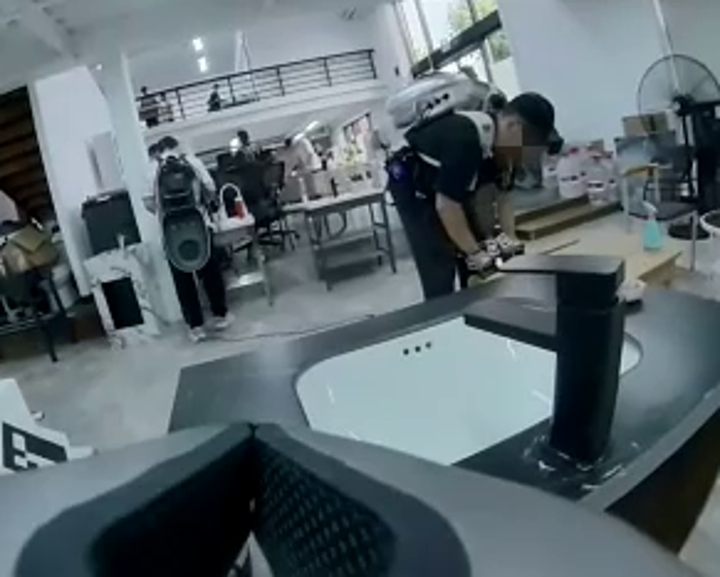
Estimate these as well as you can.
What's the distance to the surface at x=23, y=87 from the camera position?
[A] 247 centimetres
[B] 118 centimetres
[A]
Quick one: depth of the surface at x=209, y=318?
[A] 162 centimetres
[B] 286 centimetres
[B]
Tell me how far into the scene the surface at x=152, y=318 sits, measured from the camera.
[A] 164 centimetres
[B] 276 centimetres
[B]
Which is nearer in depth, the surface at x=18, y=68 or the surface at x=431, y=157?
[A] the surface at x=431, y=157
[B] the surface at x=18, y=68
[A]
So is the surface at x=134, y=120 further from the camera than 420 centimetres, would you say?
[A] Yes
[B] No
[B]
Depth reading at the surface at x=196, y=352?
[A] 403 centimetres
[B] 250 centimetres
[B]
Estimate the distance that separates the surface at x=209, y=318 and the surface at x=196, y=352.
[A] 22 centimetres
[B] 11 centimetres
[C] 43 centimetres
[C]
